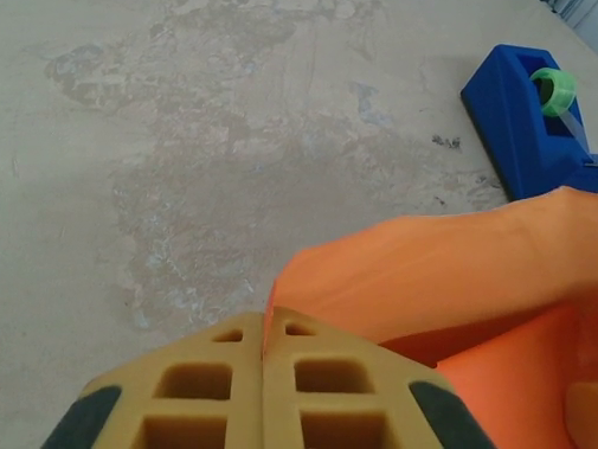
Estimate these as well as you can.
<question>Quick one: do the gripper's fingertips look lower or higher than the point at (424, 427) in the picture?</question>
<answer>In the picture, the gripper's fingertips appear higher than the point at (424, 427).</answer>
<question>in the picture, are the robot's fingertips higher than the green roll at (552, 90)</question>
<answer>No.</answer>
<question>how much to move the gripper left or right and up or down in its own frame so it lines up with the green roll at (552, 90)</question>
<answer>Move 24.8 centimeters to the right and 4.5 centimeters down.</answer>
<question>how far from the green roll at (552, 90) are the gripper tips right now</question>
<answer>Close to 40.0 centimeters.</answer>
